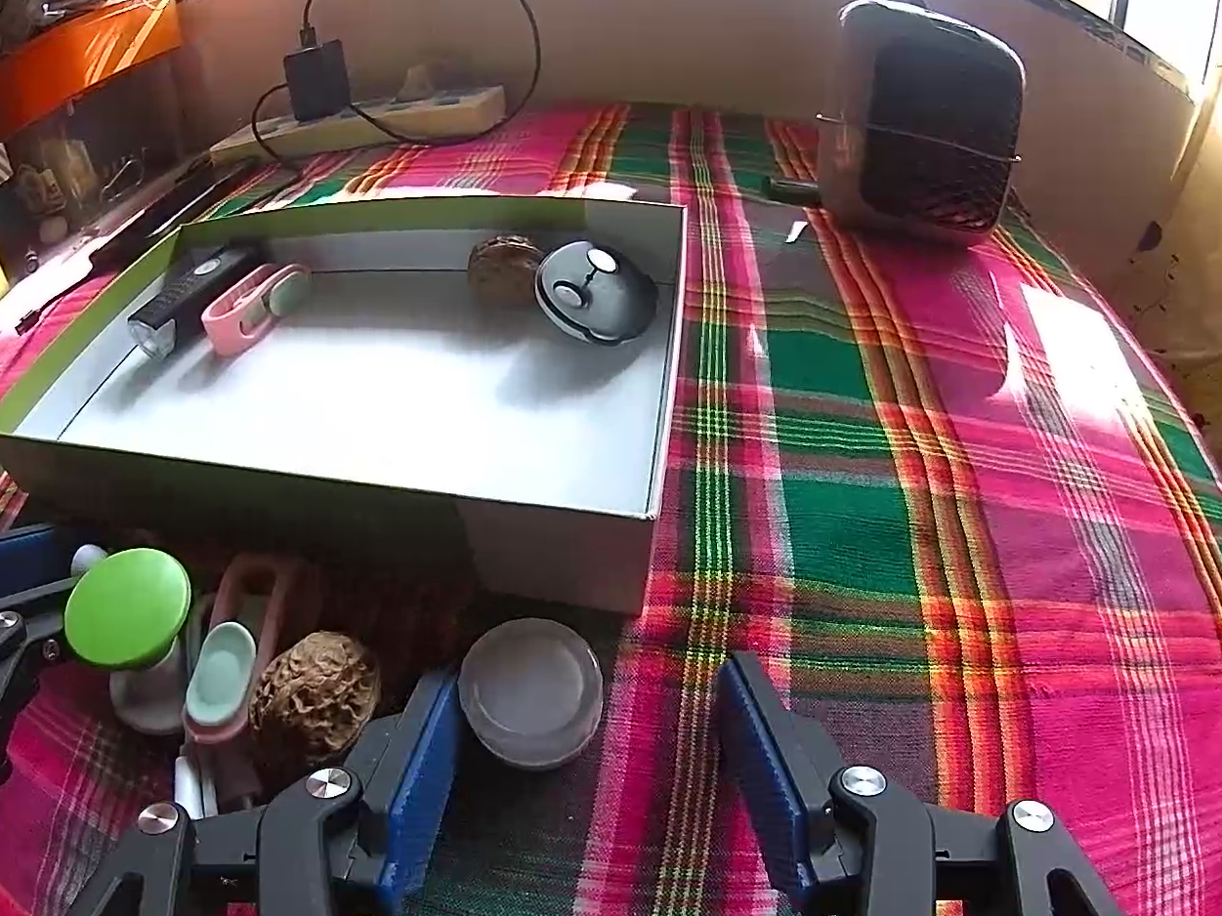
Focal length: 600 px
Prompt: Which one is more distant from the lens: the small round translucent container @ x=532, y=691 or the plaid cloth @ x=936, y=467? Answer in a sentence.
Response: When the small round translucent container @ x=532, y=691 and the plaid cloth @ x=936, y=467 are compared by camera distance, the farther is the plaid cloth.

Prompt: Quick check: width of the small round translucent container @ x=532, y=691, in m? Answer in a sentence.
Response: A gripper closing on the small round translucent container @ x=532, y=691 needs an opening of about 0.026 m.

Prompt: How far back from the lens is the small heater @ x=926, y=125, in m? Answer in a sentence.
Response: The small heater @ x=926, y=125 sits 0.213 m from the camera.

